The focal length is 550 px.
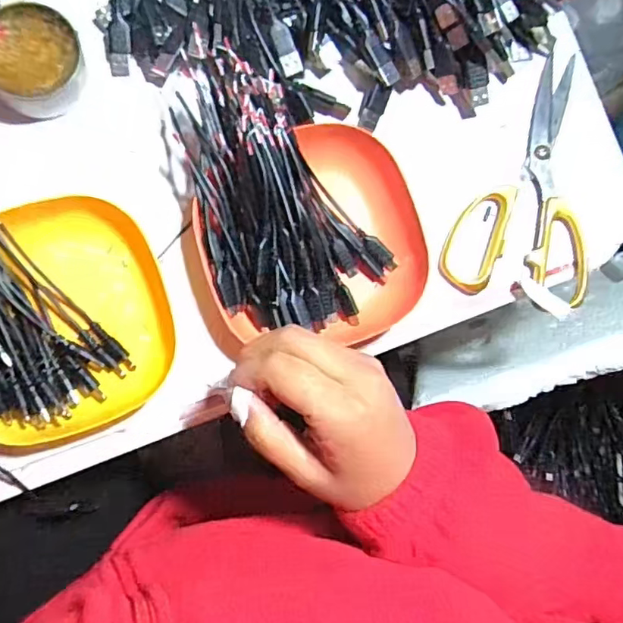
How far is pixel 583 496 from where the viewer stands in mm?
571

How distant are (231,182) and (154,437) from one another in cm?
17.3

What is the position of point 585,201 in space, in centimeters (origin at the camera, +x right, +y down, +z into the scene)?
(19.9, -8.0, 40.3)

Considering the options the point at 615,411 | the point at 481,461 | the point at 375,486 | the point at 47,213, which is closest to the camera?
the point at 375,486

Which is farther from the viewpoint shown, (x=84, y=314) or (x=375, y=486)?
(x=84, y=314)

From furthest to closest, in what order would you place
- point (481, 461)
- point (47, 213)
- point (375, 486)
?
1. point (47, 213)
2. point (481, 461)
3. point (375, 486)

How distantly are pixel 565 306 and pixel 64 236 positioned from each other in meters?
0.34

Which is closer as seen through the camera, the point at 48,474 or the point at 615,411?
the point at 48,474

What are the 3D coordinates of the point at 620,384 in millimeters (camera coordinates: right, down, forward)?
(324, 77, 581)

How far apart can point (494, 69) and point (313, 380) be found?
26.6 centimetres

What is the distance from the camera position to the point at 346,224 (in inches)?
14.55

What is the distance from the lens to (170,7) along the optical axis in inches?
14.61

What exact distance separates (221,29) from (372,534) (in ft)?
1.03

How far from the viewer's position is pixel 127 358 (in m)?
0.36

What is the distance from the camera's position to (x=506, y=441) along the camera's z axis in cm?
54.7

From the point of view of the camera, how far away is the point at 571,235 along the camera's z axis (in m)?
0.39

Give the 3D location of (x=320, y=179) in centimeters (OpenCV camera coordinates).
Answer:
(0.6, -8.7, 36.4)

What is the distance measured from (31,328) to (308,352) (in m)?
0.18

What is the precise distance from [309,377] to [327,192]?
0.15 metres

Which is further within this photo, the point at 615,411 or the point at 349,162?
the point at 615,411

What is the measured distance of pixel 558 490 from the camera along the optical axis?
54.9 centimetres

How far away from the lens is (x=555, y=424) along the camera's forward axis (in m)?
0.54

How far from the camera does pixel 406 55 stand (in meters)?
0.36
